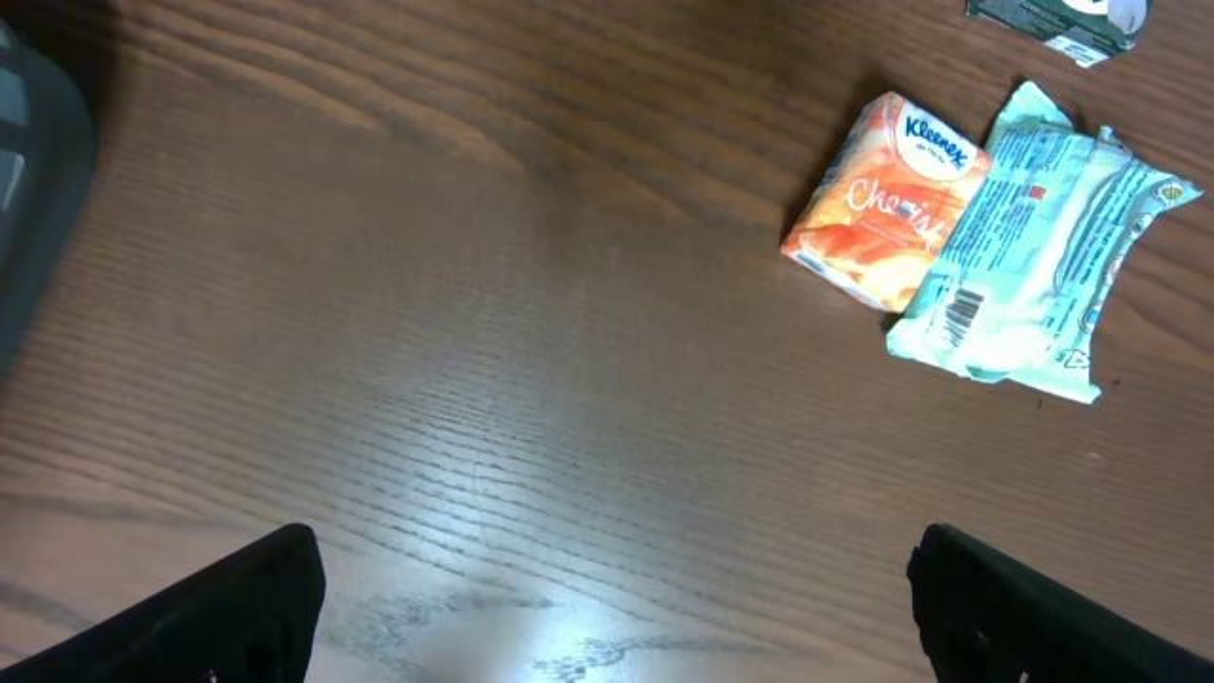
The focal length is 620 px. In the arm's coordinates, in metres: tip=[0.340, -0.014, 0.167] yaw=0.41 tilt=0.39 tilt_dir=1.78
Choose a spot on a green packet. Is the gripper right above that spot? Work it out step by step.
Green packet: at (996, 323)
Going straight down, the gripper lands at: (575, 392)
Error right in the image ~ 0.170 m
Error up in the image ~ 0.032 m
Image right, in the arm's axes = (cos(yaw), sin(yaw)) = (cos(0.41), sin(0.41)) = (0.917, 0.399)
Image up, in the arm's axes = (-sin(yaw), cos(yaw)) = (-0.399, 0.917)
Move = error right * image right + error up * image up = 0.170 * (0.917, 0.399) + 0.032 * (-0.399, 0.917) = (0.143, 0.097) m
Target = tip + move = (0.340, -0.014) + (0.143, 0.097) = (0.483, 0.083) m
Length of the move = sqrt(0.143**2 + 0.097**2) = 0.173 m
Lined up (within 0.02 m)? 0.173 >= 0.02, so no
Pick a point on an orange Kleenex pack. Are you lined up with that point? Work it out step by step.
Orange Kleenex pack: at (907, 171)
Going straight down, the gripper lands at: (575, 392)
Error right in the image ~ 0.128 m
Error up in the image ~ 0.092 m
Image right, in the arm's axes = (cos(yaw), sin(yaw)) = (cos(0.41), sin(0.41)) = (0.917, 0.399)
Image up, in the arm's axes = (-sin(yaw), cos(yaw)) = (-0.399, 0.917)
Move = error right * image right + error up * image up = 0.128 * (0.917, 0.399) + 0.092 * (-0.399, 0.917) = (0.081, 0.135) m
Target = tip + move = (0.340, -0.014) + (0.081, 0.135) = (0.421, 0.121) m
Length of the move = sqrt(0.081**2 + 0.135**2) = 0.157 m
Lined up (within 0.02 m)? 0.157 >= 0.02, so no
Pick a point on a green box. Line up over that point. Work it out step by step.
Green box: at (1089, 29)
Going straight down, the gripper lands at: (575, 392)
Error right in the image ~ 0.207 m
Error up in the image ~ 0.152 m
Image right, in the arm's axes = (cos(yaw), sin(yaw)) = (cos(0.41), sin(0.41)) = (0.917, 0.399)
Image up, in the arm's axes = (-sin(yaw), cos(yaw)) = (-0.399, 0.917)
Move = error right * image right + error up * image up = 0.207 * (0.917, 0.399) + 0.152 * (-0.399, 0.917) = (0.129, 0.222) m
Target = tip + move = (0.340, -0.014) + (0.129, 0.222) = (0.469, 0.208) m
Length of the move = sqrt(0.129**2 + 0.222**2) = 0.257 m
Lined up to begin with (within 0.02 m)? 0.257 >= 0.02, so no
